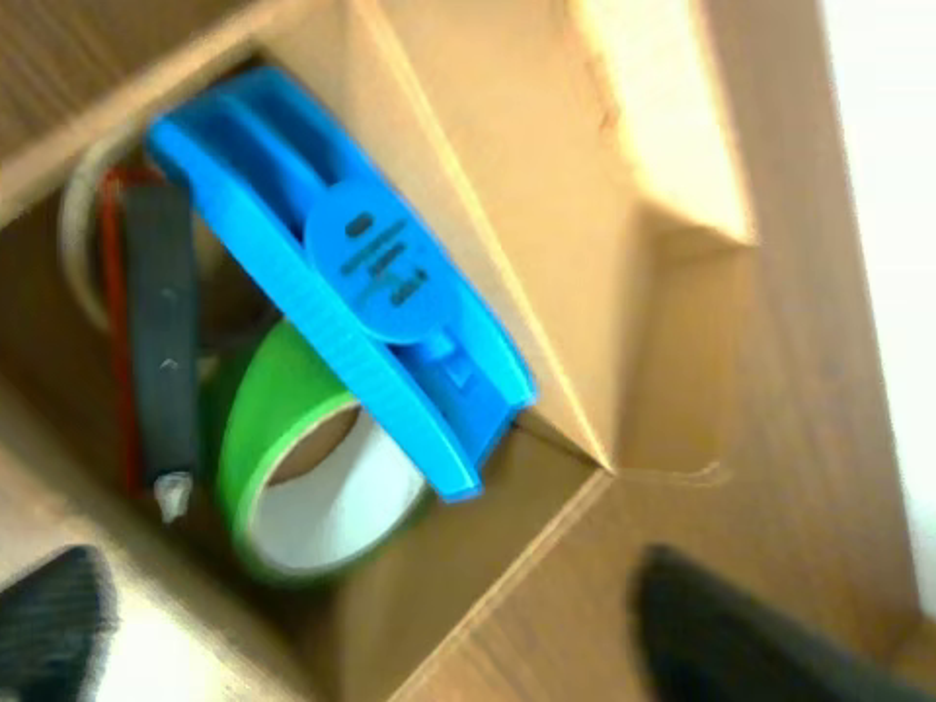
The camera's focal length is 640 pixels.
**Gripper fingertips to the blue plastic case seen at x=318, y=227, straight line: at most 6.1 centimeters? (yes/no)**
No.

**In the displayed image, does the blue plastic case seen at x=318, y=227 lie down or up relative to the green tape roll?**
Up.

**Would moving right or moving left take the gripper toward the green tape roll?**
Left.

